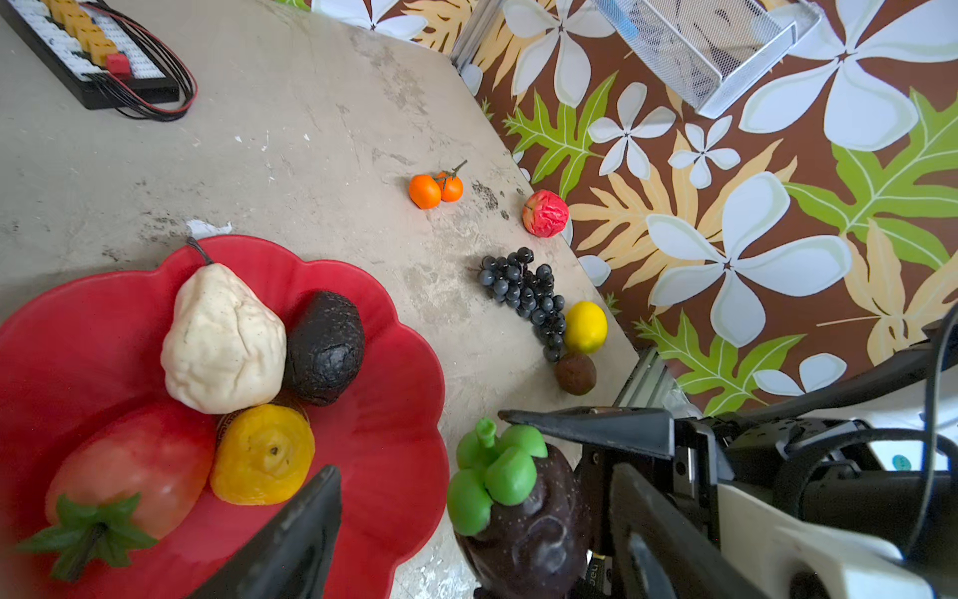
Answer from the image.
<question>If the wrist camera were aimed at the beige pear, which way should it pan to aim at the small brown fruit at <575, 373>, right or left?
(A) right
(B) left</question>
<answer>(A)</answer>
<question>When swapping the beige pear and the small brown fruit at <575, 373>, which object travels toward the right of the frame: the beige pear or the small brown fruit at <575, 373>?
(A) the small brown fruit
(B) the beige pear</question>
<answer>(B)</answer>
